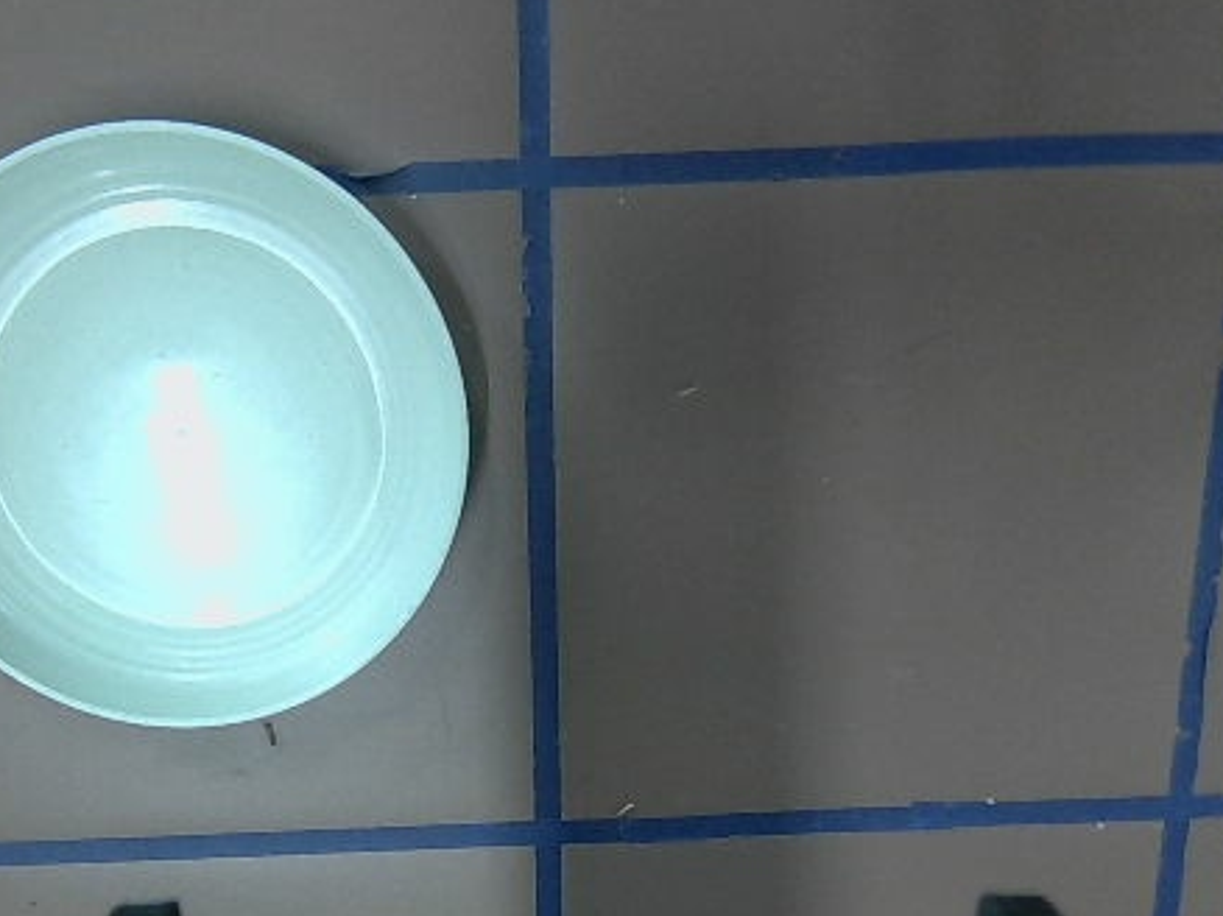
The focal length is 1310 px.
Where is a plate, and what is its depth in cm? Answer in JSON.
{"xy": [166, 403], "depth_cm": 44.0}
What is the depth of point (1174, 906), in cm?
50.3
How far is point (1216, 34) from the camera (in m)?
0.42
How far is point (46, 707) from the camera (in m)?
0.48
